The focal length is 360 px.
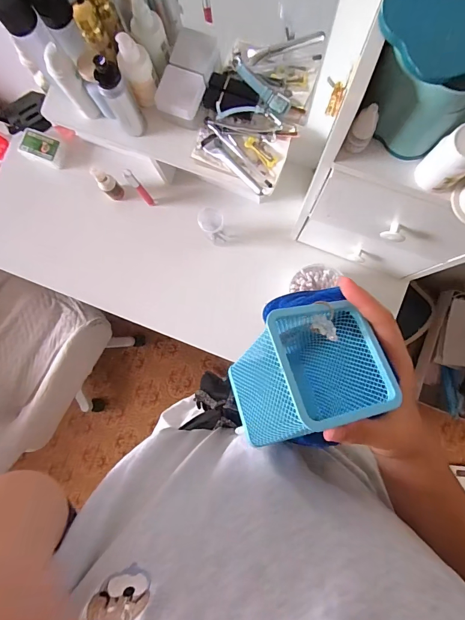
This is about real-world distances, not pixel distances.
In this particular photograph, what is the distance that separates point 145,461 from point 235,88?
53.1 cm

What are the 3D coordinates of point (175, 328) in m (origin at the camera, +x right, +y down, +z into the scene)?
(-0.115, 0.037, 0.716)

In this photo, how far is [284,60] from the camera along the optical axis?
1.868 ft

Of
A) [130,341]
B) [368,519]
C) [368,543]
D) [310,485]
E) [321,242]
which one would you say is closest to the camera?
[368,543]

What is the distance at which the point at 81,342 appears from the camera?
0.905m

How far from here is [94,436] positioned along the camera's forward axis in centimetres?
142.3

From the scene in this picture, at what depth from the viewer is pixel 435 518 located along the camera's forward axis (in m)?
0.327

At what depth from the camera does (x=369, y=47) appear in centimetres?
26.0

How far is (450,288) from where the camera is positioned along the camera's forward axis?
3.364 ft

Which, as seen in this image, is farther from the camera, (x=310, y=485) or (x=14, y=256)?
(x=14, y=256)

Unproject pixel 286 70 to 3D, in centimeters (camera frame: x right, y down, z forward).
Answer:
(8.6, -38.0, 56.5)

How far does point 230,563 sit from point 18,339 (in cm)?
98.1

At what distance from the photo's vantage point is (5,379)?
0.967 meters

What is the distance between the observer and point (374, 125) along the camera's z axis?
31.7 centimetres

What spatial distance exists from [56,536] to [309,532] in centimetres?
17.1

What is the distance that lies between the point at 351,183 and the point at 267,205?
0.963 feet

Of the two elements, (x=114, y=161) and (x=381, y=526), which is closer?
(x=381, y=526)

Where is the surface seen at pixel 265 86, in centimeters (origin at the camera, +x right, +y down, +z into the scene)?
(4.9, -33.0, 52.7)

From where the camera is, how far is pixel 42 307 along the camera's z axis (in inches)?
39.77

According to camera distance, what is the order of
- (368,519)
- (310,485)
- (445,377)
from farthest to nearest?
(445,377), (310,485), (368,519)

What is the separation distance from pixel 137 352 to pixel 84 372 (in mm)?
433

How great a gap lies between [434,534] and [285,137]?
536mm
